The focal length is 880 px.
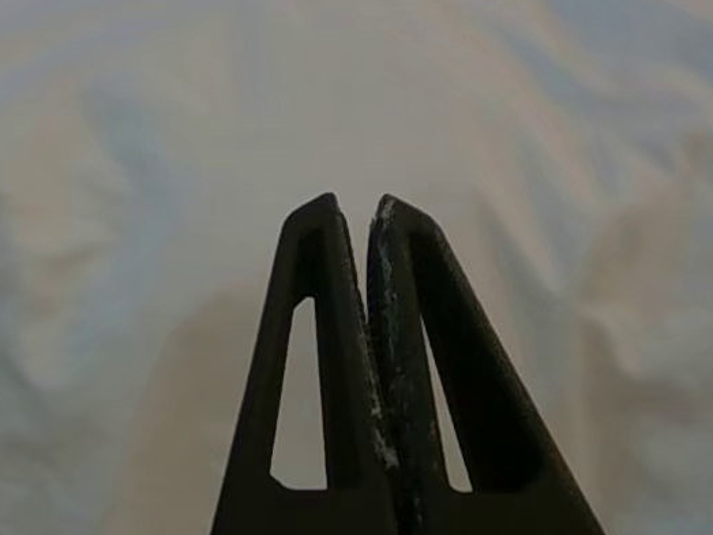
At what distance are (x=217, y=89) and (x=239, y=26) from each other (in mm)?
50

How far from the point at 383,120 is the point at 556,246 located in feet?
0.310

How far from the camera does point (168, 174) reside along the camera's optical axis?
1.222 ft

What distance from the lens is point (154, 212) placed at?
36.4cm

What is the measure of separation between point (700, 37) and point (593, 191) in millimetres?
135

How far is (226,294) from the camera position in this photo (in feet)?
1.142

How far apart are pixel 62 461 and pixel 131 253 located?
8.8 cm

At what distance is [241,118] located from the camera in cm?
39.2

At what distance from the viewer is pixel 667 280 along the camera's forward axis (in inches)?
15.19

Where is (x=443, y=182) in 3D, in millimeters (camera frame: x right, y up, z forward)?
(36, 36, 377)

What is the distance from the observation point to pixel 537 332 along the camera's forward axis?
369 millimetres

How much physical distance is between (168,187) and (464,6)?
0.220m

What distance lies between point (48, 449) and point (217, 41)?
8.17 inches

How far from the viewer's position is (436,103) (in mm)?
409

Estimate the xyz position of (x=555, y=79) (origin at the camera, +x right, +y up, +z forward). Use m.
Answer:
(0.098, 0.093, 0.442)

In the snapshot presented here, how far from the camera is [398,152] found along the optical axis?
386 mm

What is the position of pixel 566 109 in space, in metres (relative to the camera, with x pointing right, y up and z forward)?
(0.098, 0.074, 0.422)

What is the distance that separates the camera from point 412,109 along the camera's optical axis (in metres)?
0.404
